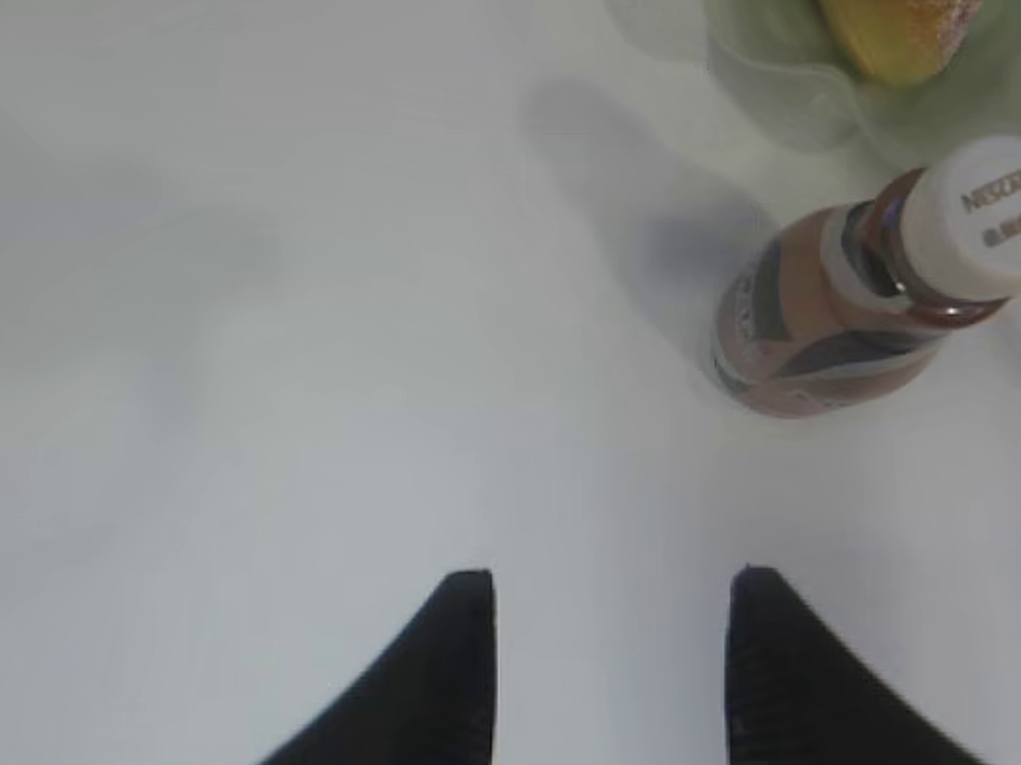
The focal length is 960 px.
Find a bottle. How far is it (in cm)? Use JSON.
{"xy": [856, 295], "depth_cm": 23.7}
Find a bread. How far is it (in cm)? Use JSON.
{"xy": [898, 6], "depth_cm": 32.3}
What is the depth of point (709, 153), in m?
0.368
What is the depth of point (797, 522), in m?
0.353
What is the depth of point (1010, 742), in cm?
35.0
